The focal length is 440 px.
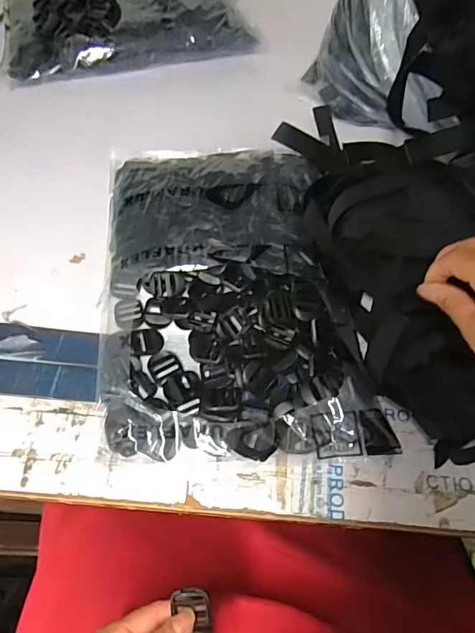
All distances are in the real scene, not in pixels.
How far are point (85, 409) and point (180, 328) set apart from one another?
0.421 feet

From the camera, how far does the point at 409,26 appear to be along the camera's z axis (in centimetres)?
48.0

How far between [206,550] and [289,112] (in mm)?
615

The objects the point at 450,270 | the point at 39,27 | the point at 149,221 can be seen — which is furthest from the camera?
the point at 39,27

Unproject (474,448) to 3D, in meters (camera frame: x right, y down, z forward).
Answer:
(0.223, 0.125, 0.416)

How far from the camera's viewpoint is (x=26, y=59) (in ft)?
2.142

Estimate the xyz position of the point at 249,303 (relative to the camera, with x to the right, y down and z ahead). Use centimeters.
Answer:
(1.3, -1.5, 49.2)

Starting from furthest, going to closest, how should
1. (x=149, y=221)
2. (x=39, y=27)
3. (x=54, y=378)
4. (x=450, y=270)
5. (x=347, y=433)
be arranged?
(x=39, y=27) > (x=149, y=221) > (x=54, y=378) > (x=347, y=433) > (x=450, y=270)

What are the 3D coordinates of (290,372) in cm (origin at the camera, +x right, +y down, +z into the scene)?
(5.5, 5.8, 45.7)

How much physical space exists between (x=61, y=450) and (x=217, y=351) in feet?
0.587

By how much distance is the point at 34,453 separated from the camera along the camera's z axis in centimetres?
42.4

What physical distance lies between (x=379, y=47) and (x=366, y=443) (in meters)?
0.454

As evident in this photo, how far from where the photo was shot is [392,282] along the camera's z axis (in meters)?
0.470

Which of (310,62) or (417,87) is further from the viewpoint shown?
(310,62)

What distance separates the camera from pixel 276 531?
530 mm

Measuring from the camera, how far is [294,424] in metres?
0.421

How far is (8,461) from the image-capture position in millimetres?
418

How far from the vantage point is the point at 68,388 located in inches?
17.94

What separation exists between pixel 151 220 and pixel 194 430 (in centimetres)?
24.2

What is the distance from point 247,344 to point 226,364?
3.1 centimetres

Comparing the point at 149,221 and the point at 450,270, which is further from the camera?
the point at 149,221

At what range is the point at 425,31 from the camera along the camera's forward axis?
48.4cm

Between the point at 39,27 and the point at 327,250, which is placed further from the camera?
the point at 39,27
